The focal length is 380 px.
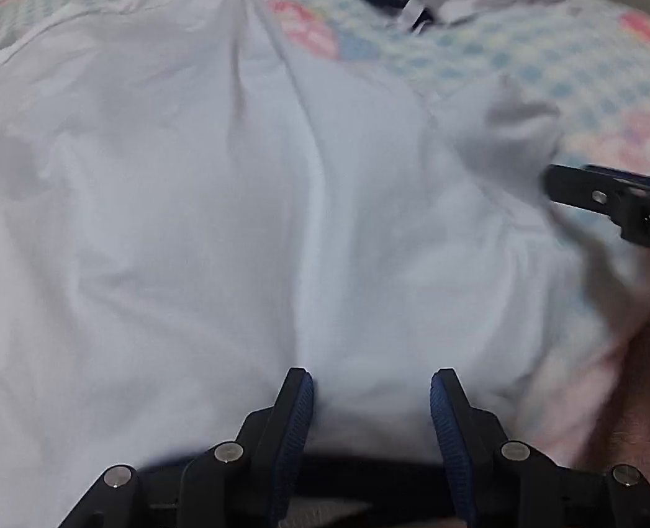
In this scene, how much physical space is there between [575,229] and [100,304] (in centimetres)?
22.2

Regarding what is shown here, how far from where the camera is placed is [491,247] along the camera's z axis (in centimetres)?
14.1

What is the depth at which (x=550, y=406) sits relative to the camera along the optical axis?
0.130 m

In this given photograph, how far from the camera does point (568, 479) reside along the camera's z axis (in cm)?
6.3

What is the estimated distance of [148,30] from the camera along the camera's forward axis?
23.7 centimetres

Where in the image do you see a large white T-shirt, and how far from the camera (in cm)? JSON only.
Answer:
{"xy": [179, 216], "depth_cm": 13.5}

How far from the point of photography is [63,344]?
114 millimetres

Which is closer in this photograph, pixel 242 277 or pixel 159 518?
pixel 159 518

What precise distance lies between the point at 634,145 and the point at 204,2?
361mm

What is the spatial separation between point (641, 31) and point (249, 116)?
0.494 m

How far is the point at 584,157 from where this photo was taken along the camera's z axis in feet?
0.640

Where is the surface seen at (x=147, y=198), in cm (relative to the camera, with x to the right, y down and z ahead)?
(-7.1, -2.6, 13.9)

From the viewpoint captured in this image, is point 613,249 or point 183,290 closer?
point 183,290

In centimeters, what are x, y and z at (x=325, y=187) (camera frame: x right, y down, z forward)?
(0.0, -3.0, 14.7)

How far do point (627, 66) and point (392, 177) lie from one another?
277 mm

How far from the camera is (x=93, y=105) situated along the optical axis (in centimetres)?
17.4

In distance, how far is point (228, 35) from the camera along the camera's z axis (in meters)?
0.203

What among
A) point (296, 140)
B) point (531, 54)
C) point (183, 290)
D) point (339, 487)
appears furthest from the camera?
point (531, 54)
